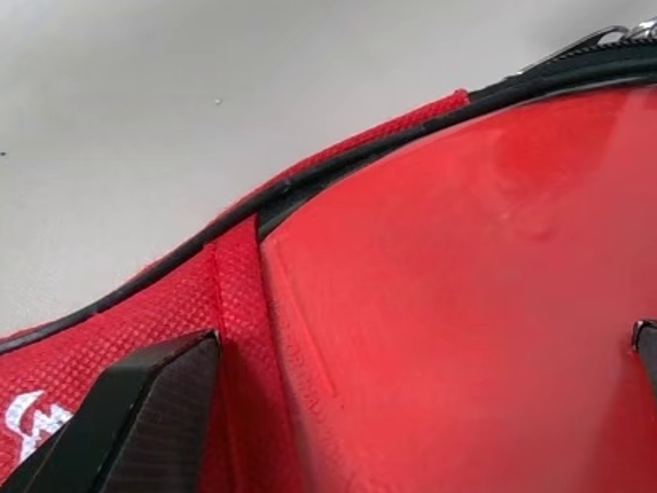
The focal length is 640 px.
[request] For this photo, is the spot at column 47, row 18 or the spot at column 453, row 358 closer to the camera?
a: the spot at column 453, row 358
b: the spot at column 47, row 18
[reply] a
[request] From the camera's point of view, which is nearer: the spot at column 73, row 209 or the spot at column 429, row 330?
a: the spot at column 429, row 330
b: the spot at column 73, row 209
[reply] a
[request] Answer this for the image: the spot at column 468, row 16 closer to the camera than the spot at column 458, row 212?
a: No
b: Yes
[reply] a
[request] What depth would a depth sensor at the camera report for the spot at column 246, row 400?
a: 4.9 cm
b: 9.9 cm
[reply] b
[request] What's the as-the-crow-flies distance from the spot at column 47, row 18 to the spot at column 246, row 400?
a: 28.4 cm
b: 15.0 cm
[reply] b
[request] Quick check: how far is the spot at column 468, row 16 from the spot at column 429, row 330?
a: 45.3 cm
b: 5.0 cm
c: 21.7 cm
d: 10.4 cm
[reply] d
